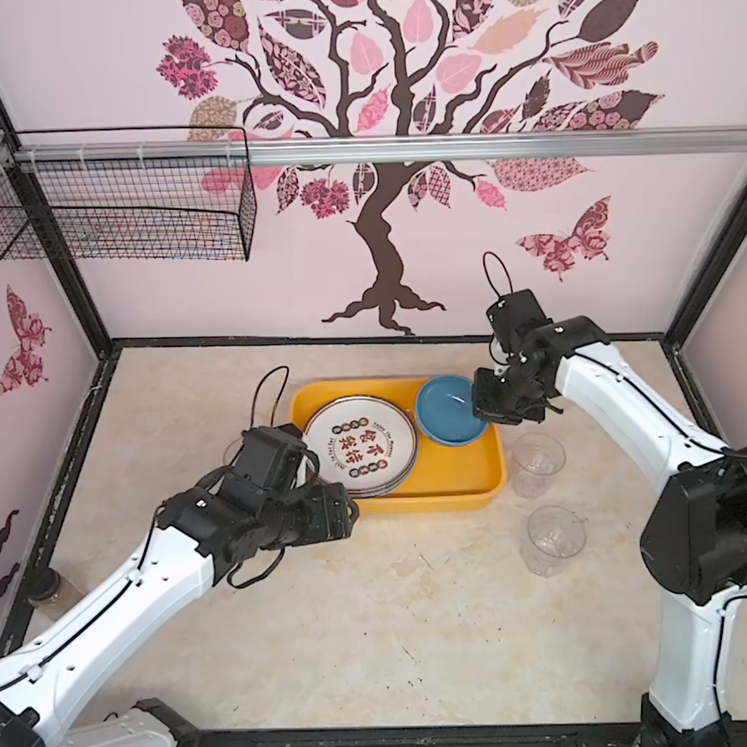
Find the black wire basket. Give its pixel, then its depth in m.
(174, 208), 0.811 m
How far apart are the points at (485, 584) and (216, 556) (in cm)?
50.7
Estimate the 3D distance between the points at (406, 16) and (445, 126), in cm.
17.2
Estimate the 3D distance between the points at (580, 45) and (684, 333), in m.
0.639
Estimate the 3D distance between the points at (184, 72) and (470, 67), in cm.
41.3
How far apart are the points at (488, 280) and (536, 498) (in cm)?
41.6
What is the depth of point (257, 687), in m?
0.833
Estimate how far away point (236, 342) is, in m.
1.268
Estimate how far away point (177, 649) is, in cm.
86.1
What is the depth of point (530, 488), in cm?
99.6
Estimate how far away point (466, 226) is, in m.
1.091
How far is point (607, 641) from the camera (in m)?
0.862
